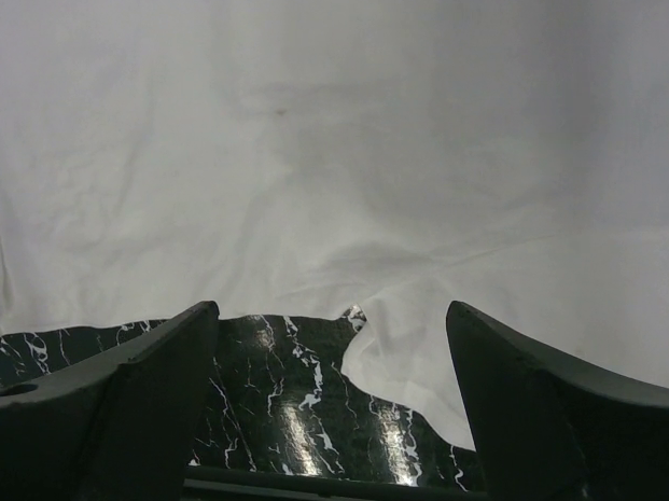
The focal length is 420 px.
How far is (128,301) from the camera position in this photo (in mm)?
334

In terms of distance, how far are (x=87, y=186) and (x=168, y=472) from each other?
0.27 meters

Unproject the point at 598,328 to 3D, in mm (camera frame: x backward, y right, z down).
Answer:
(-223, 142, 42)

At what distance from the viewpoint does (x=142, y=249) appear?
31.0 cm

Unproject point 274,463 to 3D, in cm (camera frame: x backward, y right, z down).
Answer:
(-35.0, -5.1, 17.9)

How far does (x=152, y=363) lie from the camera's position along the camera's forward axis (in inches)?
3.79

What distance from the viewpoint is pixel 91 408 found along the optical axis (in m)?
0.07

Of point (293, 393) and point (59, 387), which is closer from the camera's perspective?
point (59, 387)

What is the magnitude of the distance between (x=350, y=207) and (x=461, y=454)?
7.29 inches

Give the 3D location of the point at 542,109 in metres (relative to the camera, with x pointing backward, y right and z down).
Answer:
(-0.197, 0.098, -0.066)

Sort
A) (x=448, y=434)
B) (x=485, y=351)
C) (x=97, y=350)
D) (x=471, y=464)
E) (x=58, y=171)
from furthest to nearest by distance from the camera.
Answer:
(x=97, y=350) > (x=58, y=171) > (x=471, y=464) > (x=448, y=434) > (x=485, y=351)

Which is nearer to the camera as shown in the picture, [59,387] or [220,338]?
[59,387]

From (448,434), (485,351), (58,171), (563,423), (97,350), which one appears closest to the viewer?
(563,423)

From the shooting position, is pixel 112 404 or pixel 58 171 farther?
pixel 58 171

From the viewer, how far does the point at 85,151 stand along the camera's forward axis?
11.63 inches

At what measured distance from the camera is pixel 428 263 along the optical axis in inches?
9.54

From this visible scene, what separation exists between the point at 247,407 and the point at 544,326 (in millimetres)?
229

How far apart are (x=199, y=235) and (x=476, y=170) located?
18.3cm

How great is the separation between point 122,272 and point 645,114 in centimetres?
34.2

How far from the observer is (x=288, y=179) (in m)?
0.25

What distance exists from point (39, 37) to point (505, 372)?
0.34 m

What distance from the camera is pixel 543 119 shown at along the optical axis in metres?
0.20

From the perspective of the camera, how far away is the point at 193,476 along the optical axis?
15.57 inches
